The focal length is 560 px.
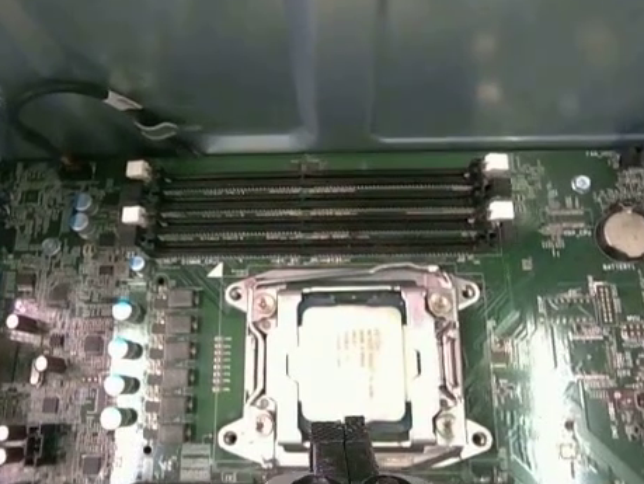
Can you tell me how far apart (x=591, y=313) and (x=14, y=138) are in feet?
0.80

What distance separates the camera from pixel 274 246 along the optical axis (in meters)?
0.23

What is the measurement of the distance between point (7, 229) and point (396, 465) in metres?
0.19

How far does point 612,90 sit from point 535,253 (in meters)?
0.07

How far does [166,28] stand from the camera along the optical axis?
16.9cm

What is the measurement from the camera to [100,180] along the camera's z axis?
0.24 m

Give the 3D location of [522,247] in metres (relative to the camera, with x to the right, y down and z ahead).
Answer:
(0.083, 0.002, 0.232)

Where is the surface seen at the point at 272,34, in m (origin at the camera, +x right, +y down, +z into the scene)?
(-0.015, -0.065, 0.172)

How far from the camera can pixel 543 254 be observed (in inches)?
9.10

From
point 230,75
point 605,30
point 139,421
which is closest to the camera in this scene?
point 605,30

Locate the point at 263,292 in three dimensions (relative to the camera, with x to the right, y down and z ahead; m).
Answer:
(-0.024, 0.020, 0.224)

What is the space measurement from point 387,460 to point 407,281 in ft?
0.22

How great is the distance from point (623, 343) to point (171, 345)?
0.581 ft

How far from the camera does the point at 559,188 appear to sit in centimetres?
23.9

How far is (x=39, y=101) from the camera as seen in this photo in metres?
0.20

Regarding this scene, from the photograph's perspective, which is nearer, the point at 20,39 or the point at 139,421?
the point at 20,39

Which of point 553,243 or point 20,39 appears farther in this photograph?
point 553,243

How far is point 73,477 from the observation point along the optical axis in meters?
0.21

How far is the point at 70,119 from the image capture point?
214 millimetres

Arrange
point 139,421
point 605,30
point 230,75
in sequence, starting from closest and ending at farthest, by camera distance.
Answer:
point 605,30 → point 230,75 → point 139,421

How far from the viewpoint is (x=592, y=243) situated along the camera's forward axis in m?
0.23

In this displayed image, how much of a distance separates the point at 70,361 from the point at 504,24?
0.661 feet
